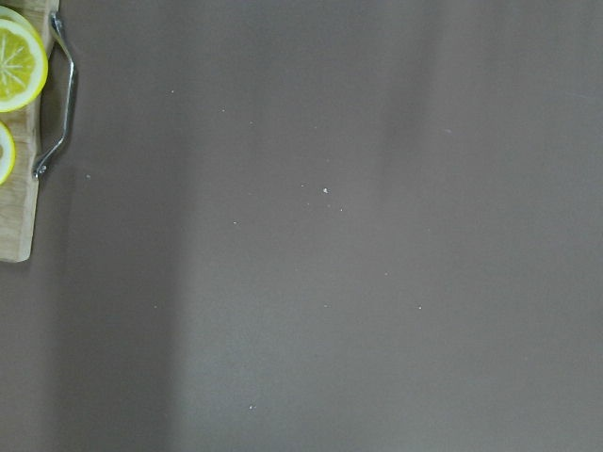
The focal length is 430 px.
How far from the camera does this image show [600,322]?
374 millimetres

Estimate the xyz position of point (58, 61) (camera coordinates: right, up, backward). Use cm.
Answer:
(-17.4, 11.7, -31.1)

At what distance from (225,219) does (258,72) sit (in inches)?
4.51

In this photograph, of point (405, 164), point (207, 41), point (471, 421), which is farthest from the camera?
point (471, 421)

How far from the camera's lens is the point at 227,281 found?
0.34 metres

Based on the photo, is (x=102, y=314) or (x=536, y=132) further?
(x=536, y=132)

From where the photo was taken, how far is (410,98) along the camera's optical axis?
0.34m

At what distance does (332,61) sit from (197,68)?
0.10 metres

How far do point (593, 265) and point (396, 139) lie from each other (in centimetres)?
20.3

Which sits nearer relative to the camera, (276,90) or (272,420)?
(276,90)

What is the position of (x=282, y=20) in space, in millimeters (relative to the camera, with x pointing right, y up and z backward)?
(-15, 153, -325)

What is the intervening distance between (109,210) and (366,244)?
0.652ft

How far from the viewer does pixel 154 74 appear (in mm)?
320

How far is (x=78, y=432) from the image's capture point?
337 millimetres

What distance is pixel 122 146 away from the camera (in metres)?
0.32

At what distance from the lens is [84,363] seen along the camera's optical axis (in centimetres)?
33.3

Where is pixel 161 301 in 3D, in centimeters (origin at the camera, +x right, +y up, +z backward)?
(-10.8, -6.0, -33.5)

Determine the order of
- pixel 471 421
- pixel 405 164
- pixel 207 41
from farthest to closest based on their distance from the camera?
1. pixel 471 421
2. pixel 405 164
3. pixel 207 41

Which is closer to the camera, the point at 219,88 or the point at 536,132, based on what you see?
the point at 219,88

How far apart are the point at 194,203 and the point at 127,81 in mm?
101

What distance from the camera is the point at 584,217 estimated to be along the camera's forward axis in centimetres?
36.4

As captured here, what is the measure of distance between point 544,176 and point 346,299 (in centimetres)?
19.2

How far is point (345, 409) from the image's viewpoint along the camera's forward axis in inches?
14.09
